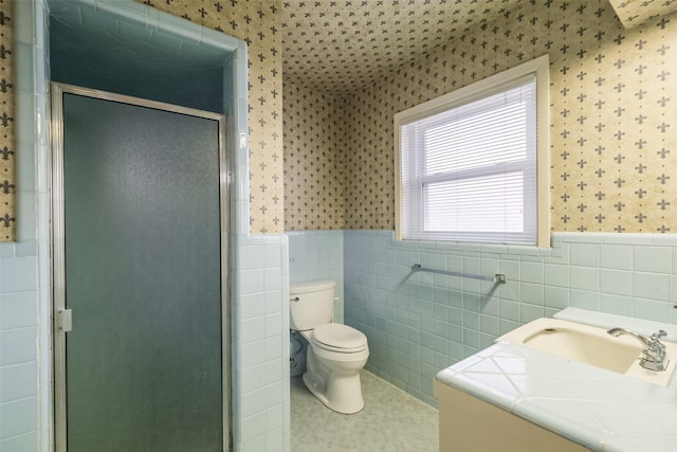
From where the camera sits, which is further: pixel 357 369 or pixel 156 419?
pixel 357 369

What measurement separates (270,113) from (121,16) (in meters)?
0.68

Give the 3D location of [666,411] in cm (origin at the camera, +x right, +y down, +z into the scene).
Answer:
(70, 39, 63)

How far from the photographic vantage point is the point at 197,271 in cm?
148

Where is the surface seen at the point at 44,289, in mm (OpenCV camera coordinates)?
(-1062, 230, 1078)

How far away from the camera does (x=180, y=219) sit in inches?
56.8

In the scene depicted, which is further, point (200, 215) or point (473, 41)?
point (473, 41)

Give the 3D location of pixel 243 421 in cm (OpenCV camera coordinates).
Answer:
(-46, 96, 146)

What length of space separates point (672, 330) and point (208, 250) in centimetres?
196

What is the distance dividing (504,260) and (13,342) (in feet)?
7.19

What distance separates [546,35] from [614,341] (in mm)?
1478

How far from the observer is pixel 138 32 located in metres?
1.28

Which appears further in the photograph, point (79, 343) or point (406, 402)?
point (406, 402)

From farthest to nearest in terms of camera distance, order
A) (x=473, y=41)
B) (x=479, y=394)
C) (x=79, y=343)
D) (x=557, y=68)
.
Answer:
(x=473, y=41) → (x=557, y=68) → (x=79, y=343) → (x=479, y=394)

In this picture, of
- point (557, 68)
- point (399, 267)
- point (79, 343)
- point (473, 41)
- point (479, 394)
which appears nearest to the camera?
point (479, 394)

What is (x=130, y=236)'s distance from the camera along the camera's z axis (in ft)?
4.36

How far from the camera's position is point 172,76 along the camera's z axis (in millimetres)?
1701

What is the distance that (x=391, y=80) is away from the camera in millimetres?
2379

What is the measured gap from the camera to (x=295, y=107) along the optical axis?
2561mm

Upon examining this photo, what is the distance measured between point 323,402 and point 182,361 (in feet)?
3.69

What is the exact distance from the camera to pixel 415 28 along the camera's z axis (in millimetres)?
1830

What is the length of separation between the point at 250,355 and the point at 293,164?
62.4 inches

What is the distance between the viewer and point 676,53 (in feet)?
3.91
